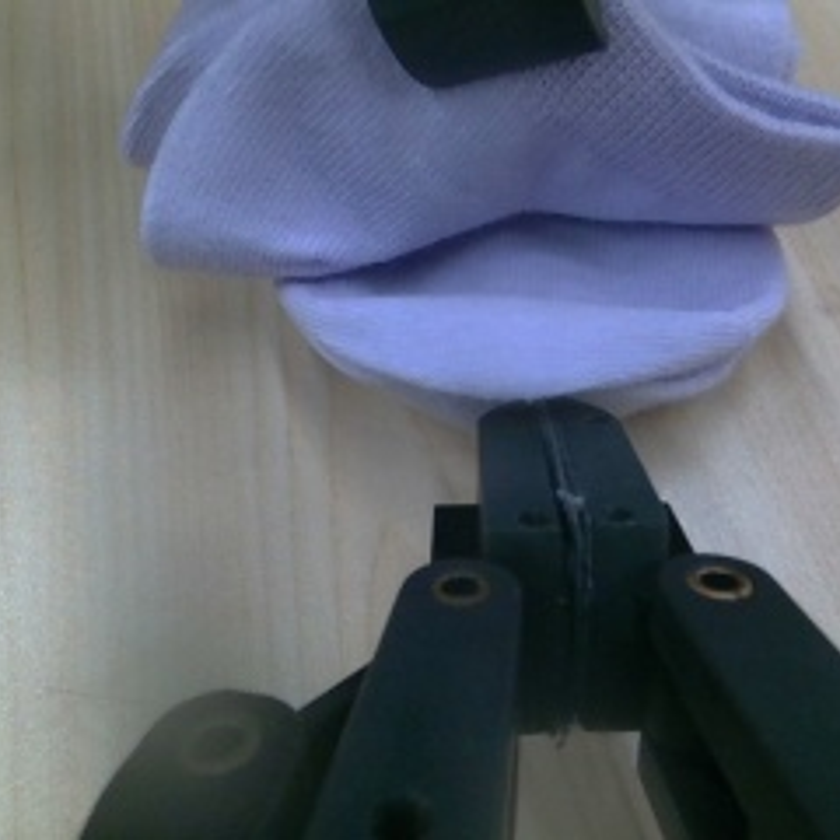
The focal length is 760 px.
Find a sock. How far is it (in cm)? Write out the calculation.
Pixel: (603, 313)
Edge pixels: (304, 332), (783, 301)
Size in pixels = √((783 - 304)² + (332 - 301)²) = 480 px
Physical size ≈ 6.3 cm
Depth = focal length × physical size / size in pixels = 760 × 6.3 / 480 = 10.0 cm
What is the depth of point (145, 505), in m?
0.120
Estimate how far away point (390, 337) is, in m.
0.095
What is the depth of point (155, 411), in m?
0.128
